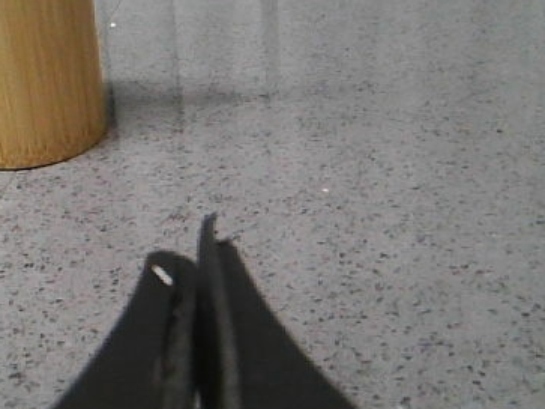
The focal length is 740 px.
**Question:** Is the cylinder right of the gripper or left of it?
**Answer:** Left

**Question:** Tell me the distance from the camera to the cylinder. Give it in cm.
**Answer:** 33.9 cm

